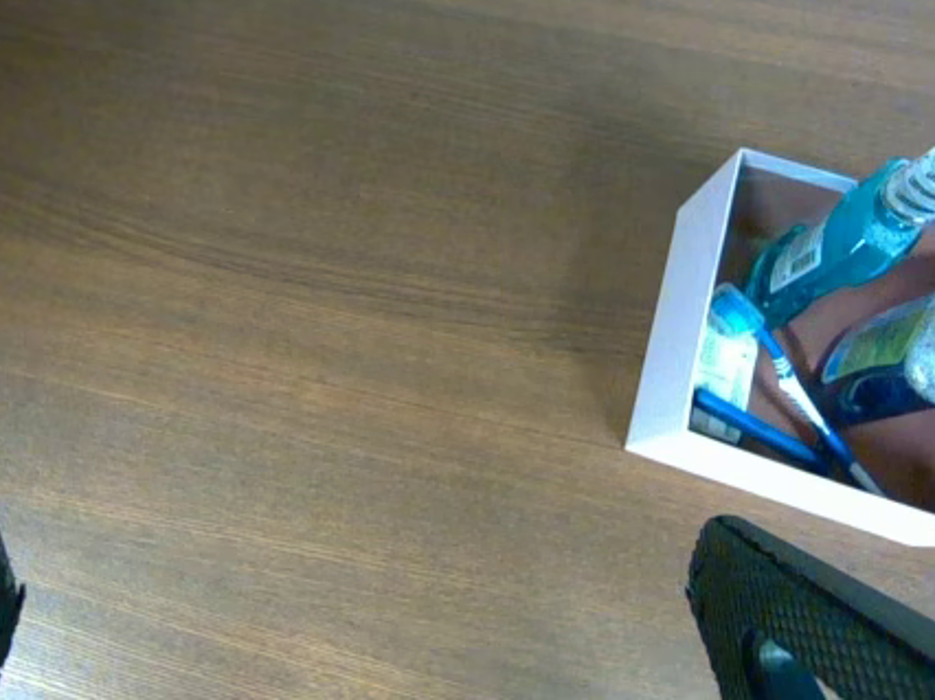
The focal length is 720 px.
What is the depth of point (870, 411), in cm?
44.9
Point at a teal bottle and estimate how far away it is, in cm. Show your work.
Location: (830, 253)
Edge pixels: (843, 196), (891, 266)
Apparent size = sqrt((891 - 843)^2 + (266 - 196)^2) = 85 px
Physical size ≈ 4.7 cm
Depth = focal length * physical size / apparent size = 720 * 4.7 / 85 = 39.8 cm
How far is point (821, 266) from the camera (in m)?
0.42
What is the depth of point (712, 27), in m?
0.59
